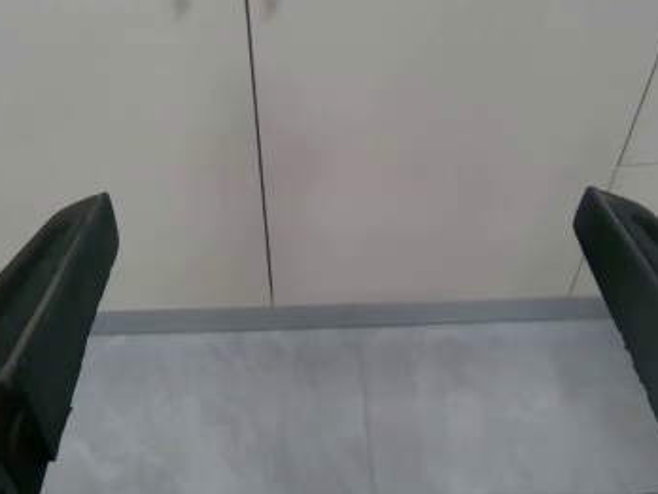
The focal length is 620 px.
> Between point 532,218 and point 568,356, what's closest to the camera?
point 532,218
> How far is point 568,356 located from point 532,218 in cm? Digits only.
27.3
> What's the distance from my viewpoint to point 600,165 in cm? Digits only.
72.3
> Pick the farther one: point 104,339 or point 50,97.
point 104,339
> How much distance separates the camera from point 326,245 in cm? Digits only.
78.0
